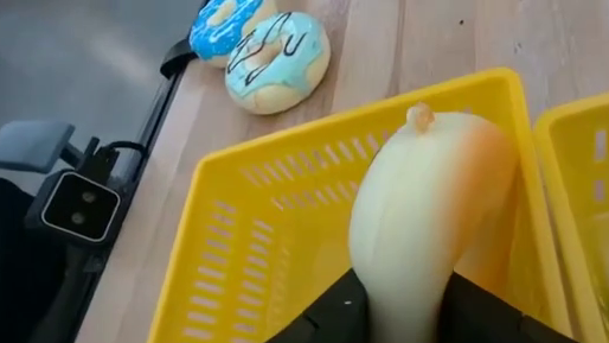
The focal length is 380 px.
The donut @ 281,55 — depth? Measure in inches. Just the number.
10.1
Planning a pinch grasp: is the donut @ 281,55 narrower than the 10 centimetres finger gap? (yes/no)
yes
